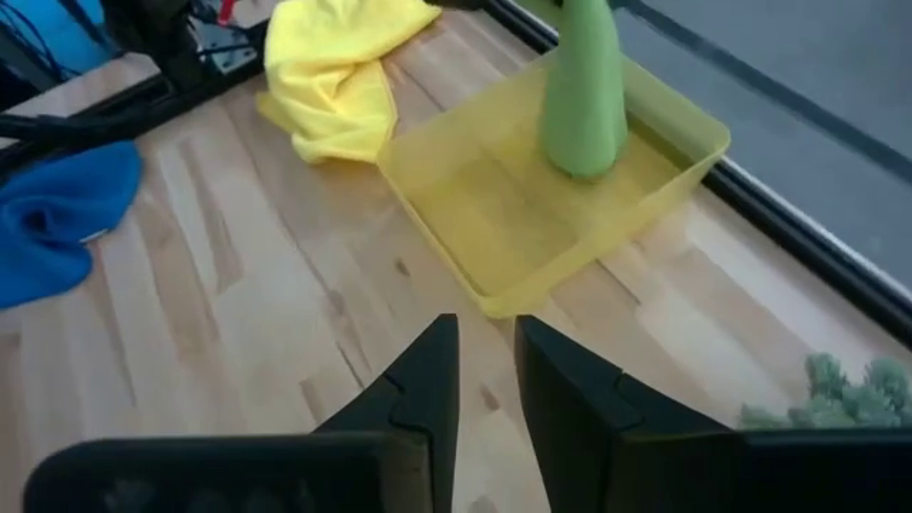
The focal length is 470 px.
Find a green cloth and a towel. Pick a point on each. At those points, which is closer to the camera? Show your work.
Green cloth: at (584, 121), depth ≈ 39.8 cm
Towel: at (67, 198), depth ≈ 51.6 cm
Compare the depths: 39.8 < 51.6
Closer: green cloth
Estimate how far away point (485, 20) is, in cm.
60.1
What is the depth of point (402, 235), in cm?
45.4
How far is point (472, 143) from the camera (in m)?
0.494
